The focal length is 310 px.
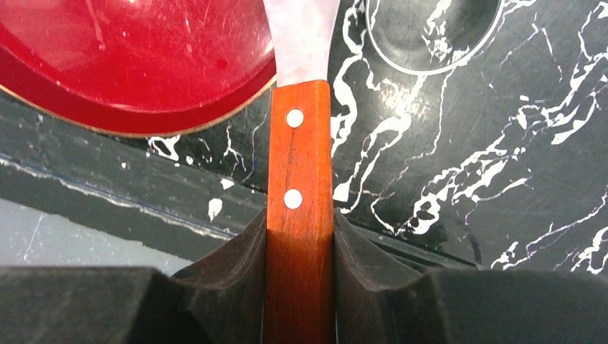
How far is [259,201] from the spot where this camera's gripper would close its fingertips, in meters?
0.145

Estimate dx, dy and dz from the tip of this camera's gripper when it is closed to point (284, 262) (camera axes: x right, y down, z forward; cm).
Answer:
(0.1, 1.3, -4.0)

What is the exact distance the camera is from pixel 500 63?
0.204m

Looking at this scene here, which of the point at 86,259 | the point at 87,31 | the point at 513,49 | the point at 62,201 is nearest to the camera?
the point at 513,49

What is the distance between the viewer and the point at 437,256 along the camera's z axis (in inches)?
11.72

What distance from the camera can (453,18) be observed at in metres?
0.193

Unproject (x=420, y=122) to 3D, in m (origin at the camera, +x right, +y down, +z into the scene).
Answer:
(0.086, -0.039, 0.231)

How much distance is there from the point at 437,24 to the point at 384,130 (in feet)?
0.255

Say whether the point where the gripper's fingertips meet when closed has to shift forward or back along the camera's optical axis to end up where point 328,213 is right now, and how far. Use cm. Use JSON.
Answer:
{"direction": "back", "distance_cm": 3.7}

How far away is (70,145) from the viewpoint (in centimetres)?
28.1

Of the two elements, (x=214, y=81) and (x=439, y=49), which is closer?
(x=439, y=49)

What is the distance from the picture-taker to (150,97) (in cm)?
23.9

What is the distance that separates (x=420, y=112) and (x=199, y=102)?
0.165 metres

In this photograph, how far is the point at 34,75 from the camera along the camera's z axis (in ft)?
0.784

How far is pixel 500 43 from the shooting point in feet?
0.649

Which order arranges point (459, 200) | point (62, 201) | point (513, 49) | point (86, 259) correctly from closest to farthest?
1. point (513, 49)
2. point (459, 200)
3. point (62, 201)
4. point (86, 259)

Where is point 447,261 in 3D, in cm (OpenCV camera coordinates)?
(13.9, 8.4, 30.0)

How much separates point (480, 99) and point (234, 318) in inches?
8.76

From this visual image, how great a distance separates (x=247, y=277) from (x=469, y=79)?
20.7 cm

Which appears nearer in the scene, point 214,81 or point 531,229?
point 214,81

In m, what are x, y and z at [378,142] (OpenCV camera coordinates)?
(0.058, -0.025, 0.243)

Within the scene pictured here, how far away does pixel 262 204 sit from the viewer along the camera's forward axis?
0.957ft

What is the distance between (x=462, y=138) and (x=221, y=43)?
0.617ft

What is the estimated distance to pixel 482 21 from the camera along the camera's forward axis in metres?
0.192

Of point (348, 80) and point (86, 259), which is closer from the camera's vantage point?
point (348, 80)

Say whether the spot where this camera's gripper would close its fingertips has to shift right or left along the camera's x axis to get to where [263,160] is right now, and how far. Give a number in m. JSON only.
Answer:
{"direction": "left", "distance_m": 0.027}

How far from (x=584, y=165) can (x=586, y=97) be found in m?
0.057
